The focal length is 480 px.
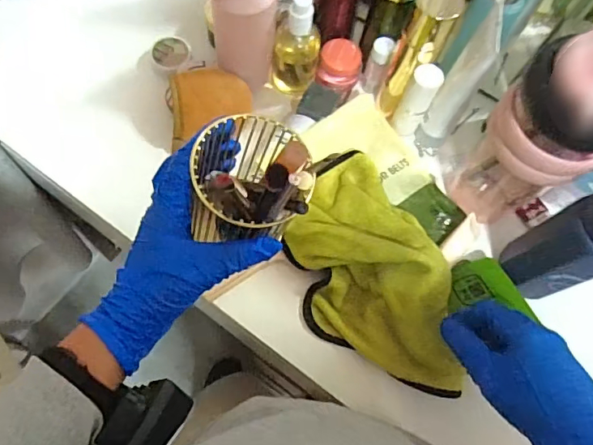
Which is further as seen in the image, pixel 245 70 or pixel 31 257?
pixel 31 257

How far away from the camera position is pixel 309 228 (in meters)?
0.475

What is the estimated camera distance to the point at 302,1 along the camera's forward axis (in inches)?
18.01

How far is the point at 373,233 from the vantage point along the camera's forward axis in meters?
0.471

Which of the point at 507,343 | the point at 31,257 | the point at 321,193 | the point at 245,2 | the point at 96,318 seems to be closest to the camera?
the point at 96,318

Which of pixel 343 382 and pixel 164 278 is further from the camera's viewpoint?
pixel 343 382

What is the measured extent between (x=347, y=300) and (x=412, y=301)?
2.54 inches

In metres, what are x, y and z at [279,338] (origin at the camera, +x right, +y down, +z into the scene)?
(-0.017, 0.114, 0.477)

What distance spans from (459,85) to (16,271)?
2.714 feet

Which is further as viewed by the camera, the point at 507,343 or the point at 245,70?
the point at 245,70

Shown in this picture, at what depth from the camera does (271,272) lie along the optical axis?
0.491 m

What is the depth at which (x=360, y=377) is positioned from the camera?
1.522 ft

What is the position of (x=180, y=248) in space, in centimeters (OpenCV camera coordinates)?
(-7.8, 1.7, 32.0)

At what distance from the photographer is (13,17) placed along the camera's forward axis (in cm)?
56.3

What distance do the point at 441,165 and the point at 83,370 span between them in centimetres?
42.6

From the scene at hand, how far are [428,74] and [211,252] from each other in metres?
0.289

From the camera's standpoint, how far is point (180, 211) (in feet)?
1.058

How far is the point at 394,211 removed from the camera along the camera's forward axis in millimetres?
484

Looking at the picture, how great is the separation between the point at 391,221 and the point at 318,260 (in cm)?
8.0

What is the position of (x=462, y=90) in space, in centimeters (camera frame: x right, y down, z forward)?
(15.8, -12.6, 46.4)

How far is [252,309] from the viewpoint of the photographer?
19.02 inches

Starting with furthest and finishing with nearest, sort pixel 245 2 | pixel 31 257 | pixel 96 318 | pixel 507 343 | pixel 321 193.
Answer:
pixel 31 257 > pixel 321 193 > pixel 245 2 > pixel 507 343 > pixel 96 318

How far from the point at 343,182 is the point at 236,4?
20.0 cm
